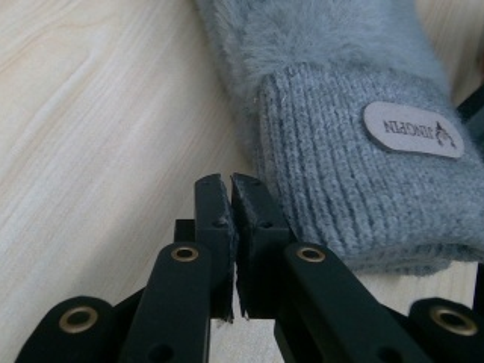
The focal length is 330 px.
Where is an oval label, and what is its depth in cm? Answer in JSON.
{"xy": [413, 130], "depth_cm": 10.8}
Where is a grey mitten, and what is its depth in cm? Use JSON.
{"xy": [362, 144], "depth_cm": 10.7}
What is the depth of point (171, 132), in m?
0.166
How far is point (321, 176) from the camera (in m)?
0.106
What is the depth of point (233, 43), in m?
0.147
